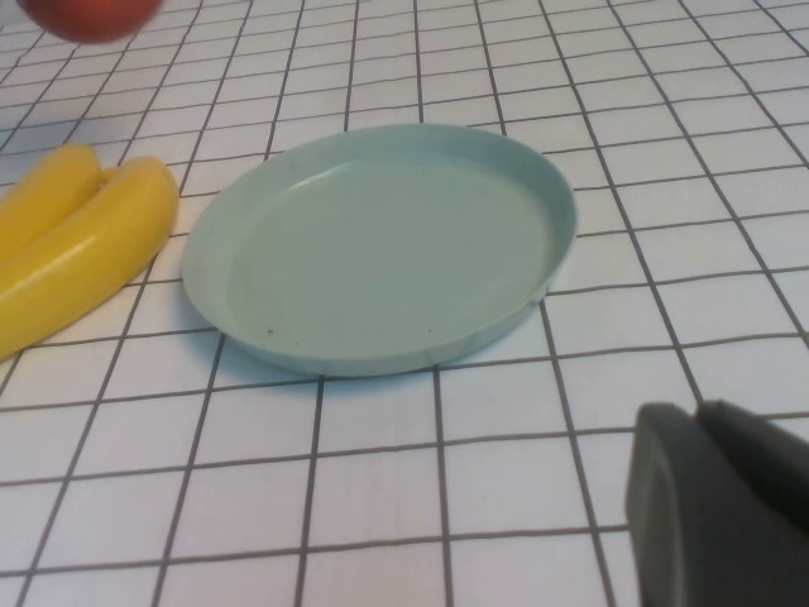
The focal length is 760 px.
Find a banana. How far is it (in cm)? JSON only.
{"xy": [77, 264], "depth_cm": 37.2}
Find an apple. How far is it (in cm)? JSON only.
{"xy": [71, 19], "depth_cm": 33.5}
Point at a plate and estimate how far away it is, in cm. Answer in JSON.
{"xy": [383, 249], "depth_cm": 39.5}
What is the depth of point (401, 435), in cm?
30.7
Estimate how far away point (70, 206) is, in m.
0.414
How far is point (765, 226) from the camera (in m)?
0.377
